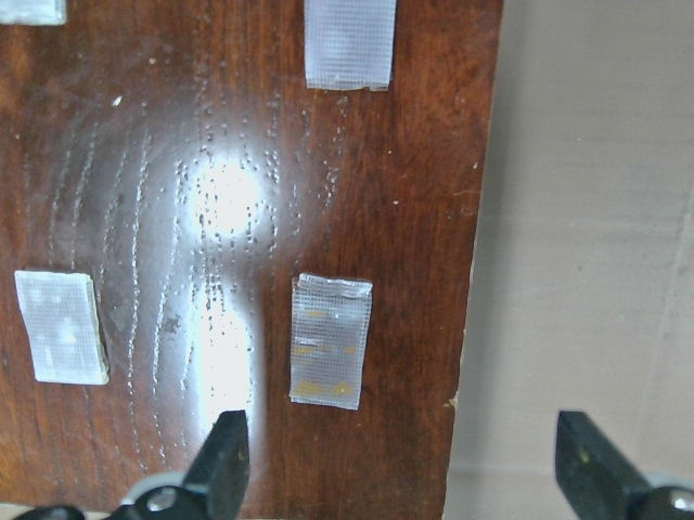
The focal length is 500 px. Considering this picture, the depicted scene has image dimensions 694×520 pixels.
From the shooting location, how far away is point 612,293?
428mm

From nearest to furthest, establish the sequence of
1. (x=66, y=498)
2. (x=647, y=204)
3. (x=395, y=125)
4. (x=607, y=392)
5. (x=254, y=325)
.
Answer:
(x=395, y=125)
(x=254, y=325)
(x=66, y=498)
(x=647, y=204)
(x=607, y=392)

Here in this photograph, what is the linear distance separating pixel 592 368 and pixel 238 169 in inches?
15.00

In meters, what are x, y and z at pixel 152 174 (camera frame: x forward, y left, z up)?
(0.207, 0.081, 0.036)

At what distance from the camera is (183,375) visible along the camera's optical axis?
23.1cm

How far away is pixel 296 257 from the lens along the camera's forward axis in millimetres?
214

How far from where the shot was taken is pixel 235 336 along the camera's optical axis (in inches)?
8.87

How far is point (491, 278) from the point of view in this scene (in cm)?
42.9

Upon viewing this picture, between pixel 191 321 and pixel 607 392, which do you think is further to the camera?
pixel 607 392

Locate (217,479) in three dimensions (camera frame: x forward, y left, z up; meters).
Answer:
(0.117, 0.031, -0.051)

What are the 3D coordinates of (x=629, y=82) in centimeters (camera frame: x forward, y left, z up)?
(38.2, -21.3, 13.7)

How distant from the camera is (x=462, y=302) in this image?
217 mm

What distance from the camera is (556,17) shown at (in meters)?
0.371

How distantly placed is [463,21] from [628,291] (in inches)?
13.02

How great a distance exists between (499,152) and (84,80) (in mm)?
302

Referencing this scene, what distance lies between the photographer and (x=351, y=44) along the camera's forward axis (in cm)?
18.8

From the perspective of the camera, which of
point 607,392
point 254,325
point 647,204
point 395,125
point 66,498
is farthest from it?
point 607,392

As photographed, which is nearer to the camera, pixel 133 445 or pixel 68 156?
pixel 68 156

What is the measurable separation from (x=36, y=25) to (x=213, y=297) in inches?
4.94

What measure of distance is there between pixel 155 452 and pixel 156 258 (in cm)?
9.8

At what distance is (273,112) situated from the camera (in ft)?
0.651

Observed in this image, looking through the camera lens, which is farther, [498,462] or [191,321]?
[498,462]

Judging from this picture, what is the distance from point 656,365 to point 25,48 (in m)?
0.503
